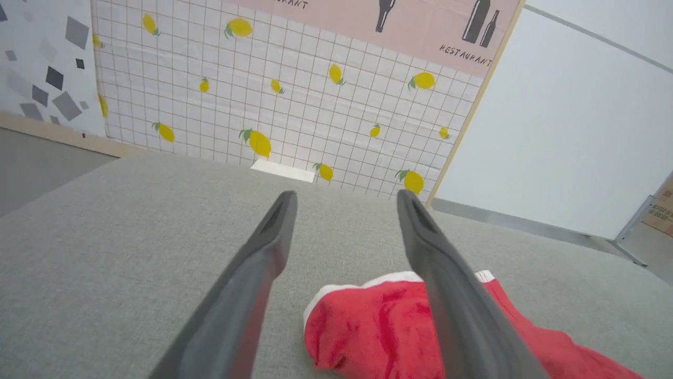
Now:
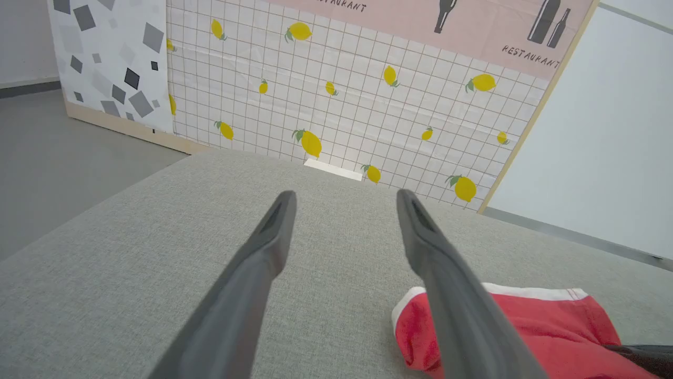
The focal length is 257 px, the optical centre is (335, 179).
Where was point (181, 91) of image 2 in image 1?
[113, 91]
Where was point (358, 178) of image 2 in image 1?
[311, 176]
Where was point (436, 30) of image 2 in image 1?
[377, 29]
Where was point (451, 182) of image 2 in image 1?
[401, 176]
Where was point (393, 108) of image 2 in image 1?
[340, 106]
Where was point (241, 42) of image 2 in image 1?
[177, 38]
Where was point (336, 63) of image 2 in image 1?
[280, 60]
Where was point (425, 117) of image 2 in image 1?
[372, 114]
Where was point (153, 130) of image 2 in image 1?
[83, 135]
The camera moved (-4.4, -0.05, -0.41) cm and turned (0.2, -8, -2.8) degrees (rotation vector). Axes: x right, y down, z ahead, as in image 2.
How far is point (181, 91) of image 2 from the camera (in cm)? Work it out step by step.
Match in image 1: (113, 91)
Lens distortion: too large to triangulate
Depth by eye ≈ 95.9 cm
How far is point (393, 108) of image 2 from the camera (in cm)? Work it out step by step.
Match in image 1: (340, 106)
Lens distortion: small
Corrected for the turn = (340, 106) rotated by (-0.2, 8, 2.8) degrees = (380, 107)
Parallax in x = 380 − 393 = -13 px
Pixels from centre = 380 − 335 = 45 px
Depth = (focal length × move right − pixels from centre × move ahead) ÷ parallax = (257 × (-4.4) − 45 × (-0.41)) ÷ (-13) = (-1130.8 − (-18.45)) ÷ (-13) = -1112.35 ÷ (-13) = 85.6 cm
